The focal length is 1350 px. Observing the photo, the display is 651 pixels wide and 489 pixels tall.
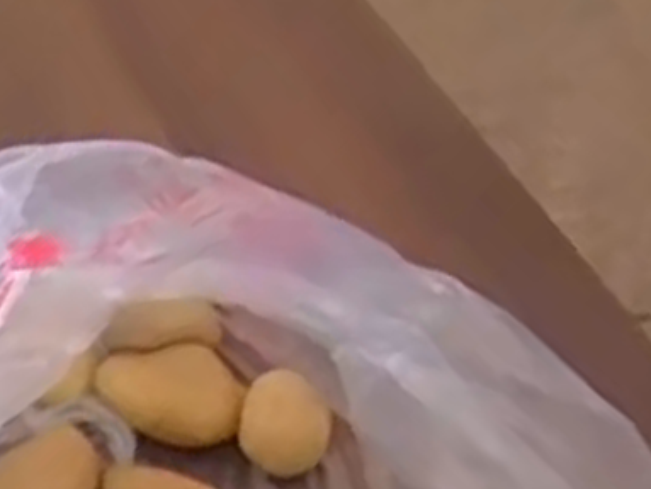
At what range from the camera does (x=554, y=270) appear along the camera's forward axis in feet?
2.87

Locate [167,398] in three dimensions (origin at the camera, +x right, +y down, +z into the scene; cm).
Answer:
(-8.7, 8.4, 74.7)

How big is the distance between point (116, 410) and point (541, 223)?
31.1 cm

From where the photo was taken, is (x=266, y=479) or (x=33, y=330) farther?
(x=266, y=479)

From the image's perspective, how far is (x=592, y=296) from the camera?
859 mm

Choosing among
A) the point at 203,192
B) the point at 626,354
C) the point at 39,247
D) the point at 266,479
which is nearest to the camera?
the point at 39,247

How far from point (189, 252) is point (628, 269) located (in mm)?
681

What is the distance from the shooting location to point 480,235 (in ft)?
2.96

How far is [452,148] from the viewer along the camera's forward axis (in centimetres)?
91.3

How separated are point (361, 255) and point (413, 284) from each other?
33mm

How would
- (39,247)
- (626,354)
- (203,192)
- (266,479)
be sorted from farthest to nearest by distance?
(626,354) > (266,479) > (203,192) > (39,247)

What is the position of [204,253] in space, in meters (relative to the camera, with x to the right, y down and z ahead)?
(-0.057, 0.004, 0.641)

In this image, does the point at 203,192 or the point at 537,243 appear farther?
the point at 537,243

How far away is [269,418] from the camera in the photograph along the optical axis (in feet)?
2.42

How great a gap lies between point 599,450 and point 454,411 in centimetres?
8.1

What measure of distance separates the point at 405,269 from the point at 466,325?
1.79 inches

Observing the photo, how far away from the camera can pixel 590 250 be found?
4.030ft

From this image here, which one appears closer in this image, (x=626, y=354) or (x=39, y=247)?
(x=39, y=247)

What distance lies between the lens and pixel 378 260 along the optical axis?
2.380 ft

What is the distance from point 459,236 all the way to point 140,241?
1.156ft

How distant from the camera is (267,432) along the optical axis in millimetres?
738

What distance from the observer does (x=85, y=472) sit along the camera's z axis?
723 mm

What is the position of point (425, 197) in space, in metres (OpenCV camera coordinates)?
(0.068, -0.032, 0.919)
